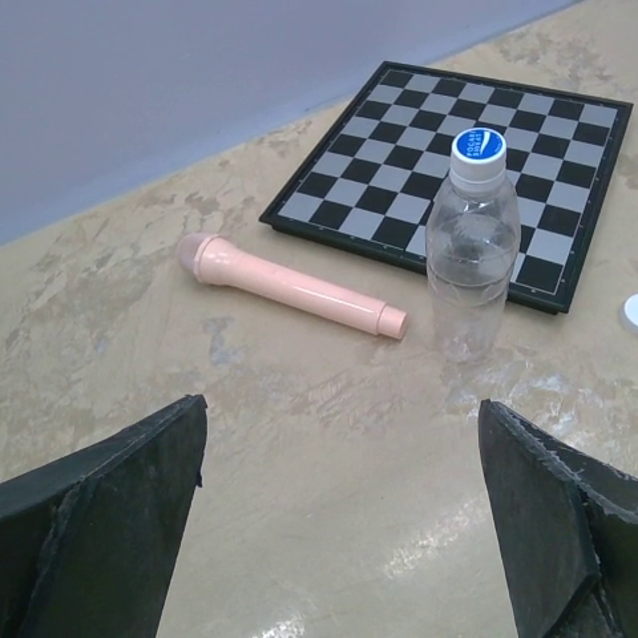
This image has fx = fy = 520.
To push the bottle seen at (475, 222) off the farther of the photo's left and right edges, which side of it do I poke, left or right?
right
Does the right side of the frame lie nearer to the white cap seen at (477, 153) than the left side does?
yes
Does hugging the left side of the frame give more or less clearance from the bottle seen at (475, 222) than hugging the right side?
more
